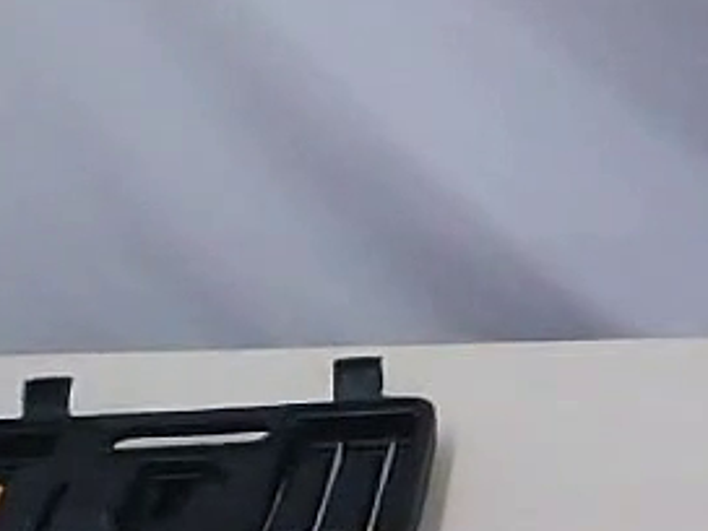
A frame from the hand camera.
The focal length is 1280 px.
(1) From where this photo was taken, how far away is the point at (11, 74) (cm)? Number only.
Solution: 118.4
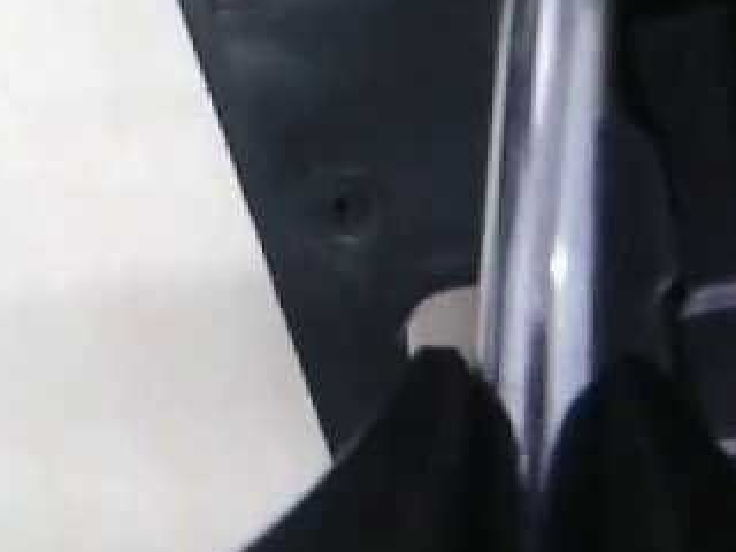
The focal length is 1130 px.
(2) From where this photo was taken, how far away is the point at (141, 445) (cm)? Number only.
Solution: 21.8
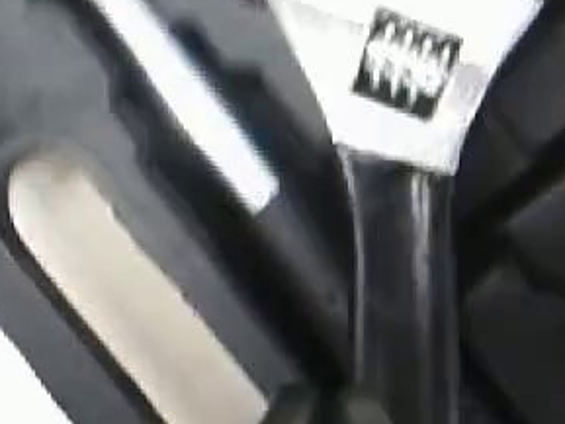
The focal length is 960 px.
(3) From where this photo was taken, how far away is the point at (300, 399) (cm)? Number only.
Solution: 11.1
